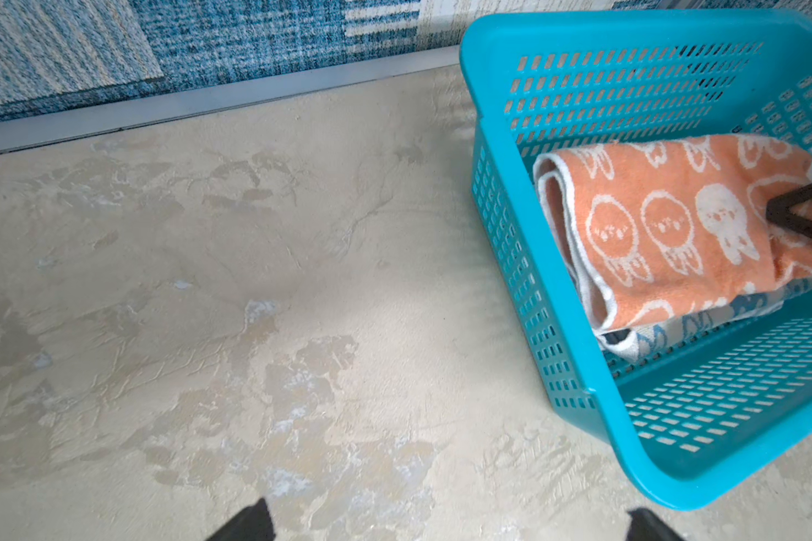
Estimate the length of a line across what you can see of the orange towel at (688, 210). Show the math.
Actual size ≈ 13.0 cm
Edge pixels: (670, 141), (714, 307)
Size in the image = √((714 − 670)² + (307 − 141)²) = 172 px
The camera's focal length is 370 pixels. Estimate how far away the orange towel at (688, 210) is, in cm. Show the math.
Distance from the camera = focal length × actual size / size in the image = 370 × 13.0 / 172 = 28.0 cm
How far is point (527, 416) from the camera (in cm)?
26.9
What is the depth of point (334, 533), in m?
0.218
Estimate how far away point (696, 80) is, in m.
0.319
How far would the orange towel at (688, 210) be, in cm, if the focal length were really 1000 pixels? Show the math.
Distance from the camera = focal length × actual size / size in the image = 1000 × 13.0 / 172 = 75.6 cm
